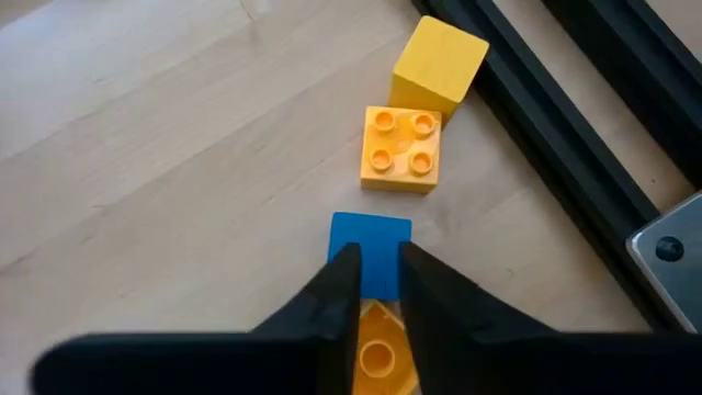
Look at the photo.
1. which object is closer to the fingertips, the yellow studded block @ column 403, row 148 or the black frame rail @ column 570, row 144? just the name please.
yellow studded block
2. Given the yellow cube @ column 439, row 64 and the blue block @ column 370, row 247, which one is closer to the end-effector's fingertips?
blue block
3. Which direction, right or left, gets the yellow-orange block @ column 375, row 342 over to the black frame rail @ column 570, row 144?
right
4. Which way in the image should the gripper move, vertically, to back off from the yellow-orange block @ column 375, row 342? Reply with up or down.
up
